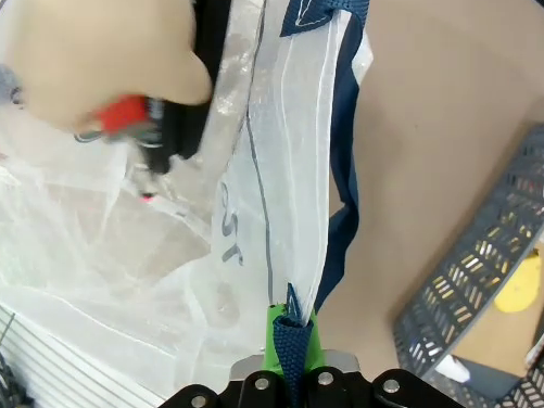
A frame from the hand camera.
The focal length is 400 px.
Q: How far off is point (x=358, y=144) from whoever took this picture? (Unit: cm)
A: Somewhere near 37.1 cm.
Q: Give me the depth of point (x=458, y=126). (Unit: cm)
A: 35.6 cm.
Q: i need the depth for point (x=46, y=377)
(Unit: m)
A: That's 0.604 m.
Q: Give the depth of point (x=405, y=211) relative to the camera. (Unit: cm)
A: I'd estimate 37.4 cm.
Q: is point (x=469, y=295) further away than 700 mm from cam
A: No.
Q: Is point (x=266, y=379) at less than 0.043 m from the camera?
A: No.
